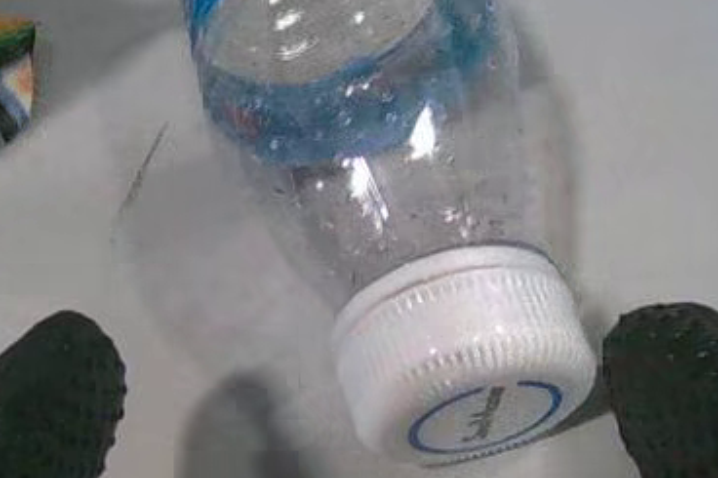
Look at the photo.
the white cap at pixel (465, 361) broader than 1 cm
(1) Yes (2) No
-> (1)
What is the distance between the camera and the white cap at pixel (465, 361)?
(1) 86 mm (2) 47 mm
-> (1)
